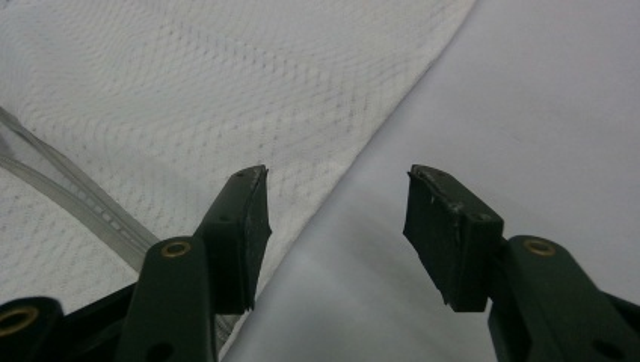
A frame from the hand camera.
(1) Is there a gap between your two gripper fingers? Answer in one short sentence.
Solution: Yes, my gripper fingers are apart.
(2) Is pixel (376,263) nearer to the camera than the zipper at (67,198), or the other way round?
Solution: pixel (376,263)
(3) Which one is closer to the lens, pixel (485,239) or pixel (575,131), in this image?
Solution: pixel (485,239)
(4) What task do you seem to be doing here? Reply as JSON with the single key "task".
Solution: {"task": "handling a piece of white mesh fabric, possibly to grasp or fold it"}
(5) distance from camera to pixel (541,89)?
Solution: 15.3 cm
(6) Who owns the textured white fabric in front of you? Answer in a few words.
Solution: Can't tell from the photo.
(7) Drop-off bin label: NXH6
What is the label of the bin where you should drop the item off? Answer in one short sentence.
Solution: The drop-off bin is labelled NXH6.
